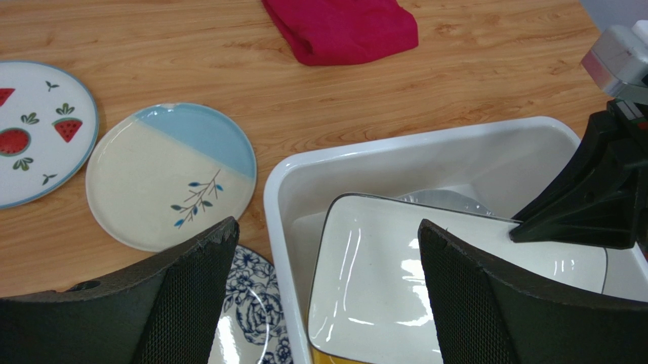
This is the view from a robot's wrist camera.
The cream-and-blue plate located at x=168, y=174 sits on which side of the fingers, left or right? left
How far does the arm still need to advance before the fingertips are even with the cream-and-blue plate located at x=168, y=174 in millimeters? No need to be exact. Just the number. 203
